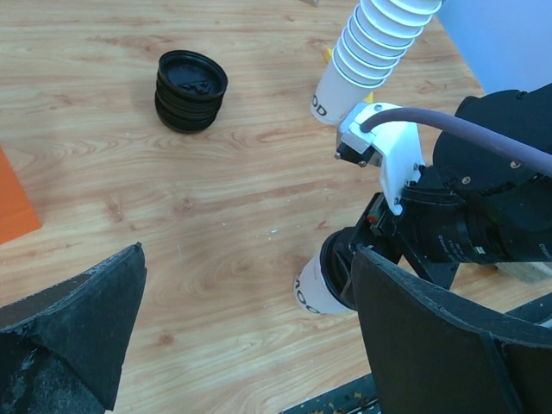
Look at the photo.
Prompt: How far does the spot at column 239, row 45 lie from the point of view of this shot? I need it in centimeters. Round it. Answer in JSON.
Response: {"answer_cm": 65}

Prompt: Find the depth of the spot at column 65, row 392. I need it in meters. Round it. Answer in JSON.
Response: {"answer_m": 0.08}

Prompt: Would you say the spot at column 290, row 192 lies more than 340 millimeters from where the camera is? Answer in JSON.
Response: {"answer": true}

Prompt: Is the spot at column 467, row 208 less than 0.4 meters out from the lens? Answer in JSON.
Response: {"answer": true}

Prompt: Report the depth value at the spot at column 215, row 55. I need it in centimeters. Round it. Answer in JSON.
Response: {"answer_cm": 62}

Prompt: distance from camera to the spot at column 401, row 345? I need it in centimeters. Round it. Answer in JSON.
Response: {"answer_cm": 10}

